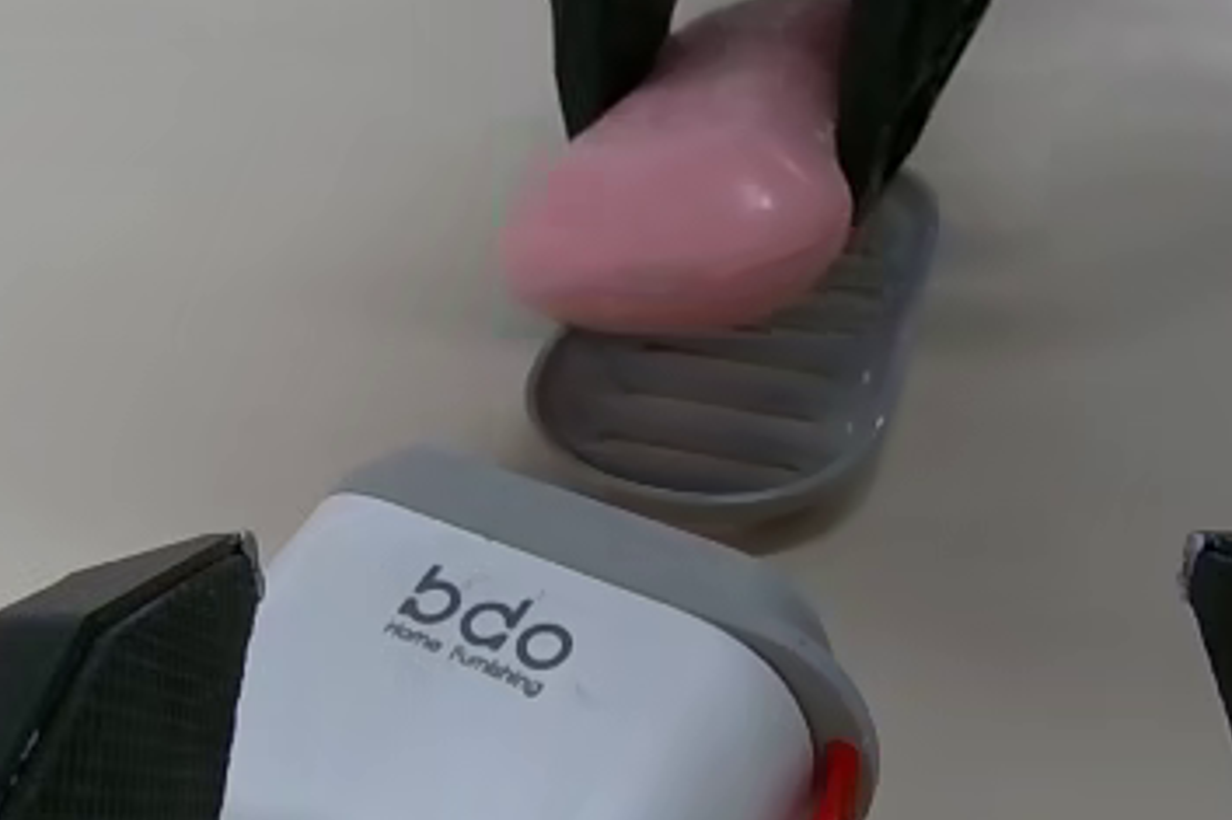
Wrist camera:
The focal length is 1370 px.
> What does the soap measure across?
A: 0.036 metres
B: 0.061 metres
A: 0.036 metres
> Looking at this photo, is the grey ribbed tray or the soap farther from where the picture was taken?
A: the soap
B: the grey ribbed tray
B: the grey ribbed tray
